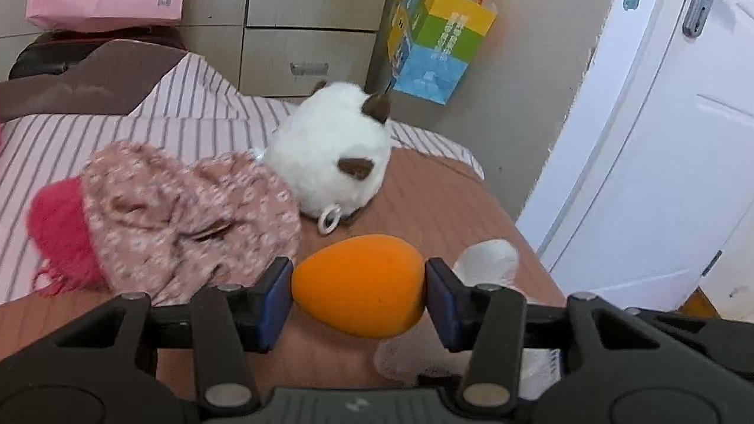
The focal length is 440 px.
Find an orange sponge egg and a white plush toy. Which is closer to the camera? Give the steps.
Orange sponge egg: pixel (359, 285), depth ≈ 13.8 cm
White plush toy: pixel (329, 161), depth ≈ 23.4 cm
Compare the depths: 13.8 < 23.4
Closer to the camera: orange sponge egg
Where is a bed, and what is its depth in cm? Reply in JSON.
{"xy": [438, 214], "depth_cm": 29.6}
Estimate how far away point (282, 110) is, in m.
0.422
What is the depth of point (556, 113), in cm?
56.7
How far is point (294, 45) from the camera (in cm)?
105.0
